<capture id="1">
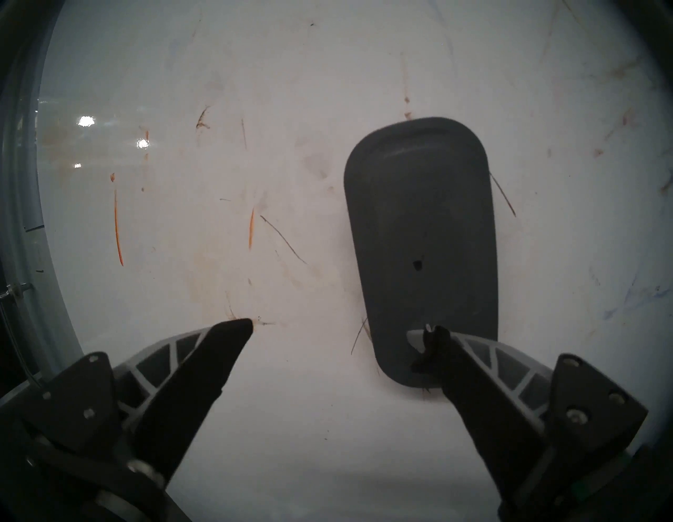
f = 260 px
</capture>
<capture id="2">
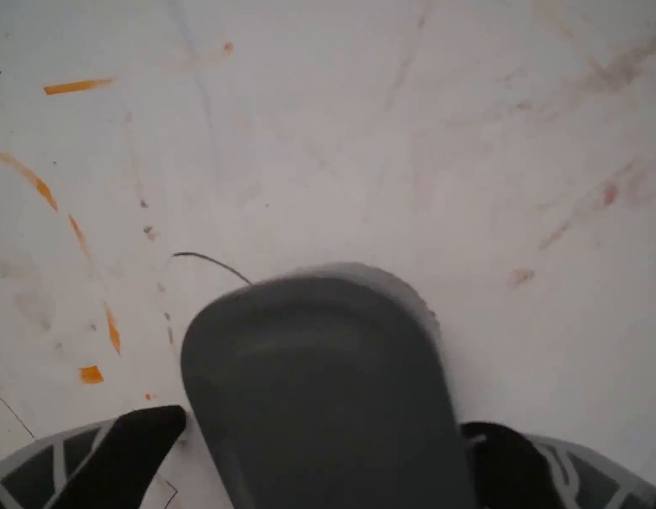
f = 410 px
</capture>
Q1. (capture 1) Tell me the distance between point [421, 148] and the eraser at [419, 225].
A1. 3.0 cm

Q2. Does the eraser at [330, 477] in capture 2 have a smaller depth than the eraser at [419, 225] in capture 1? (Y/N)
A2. Y

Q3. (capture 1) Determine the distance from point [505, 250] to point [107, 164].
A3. 27.3 cm

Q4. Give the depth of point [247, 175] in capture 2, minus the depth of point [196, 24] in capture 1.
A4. -2.5 cm

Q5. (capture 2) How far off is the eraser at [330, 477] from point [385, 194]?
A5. 6.3 cm

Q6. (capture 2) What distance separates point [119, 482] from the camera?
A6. 7.8 cm

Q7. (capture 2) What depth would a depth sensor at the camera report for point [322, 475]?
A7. 7.5 cm

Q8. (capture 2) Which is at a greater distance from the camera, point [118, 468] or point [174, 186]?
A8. point [174, 186]

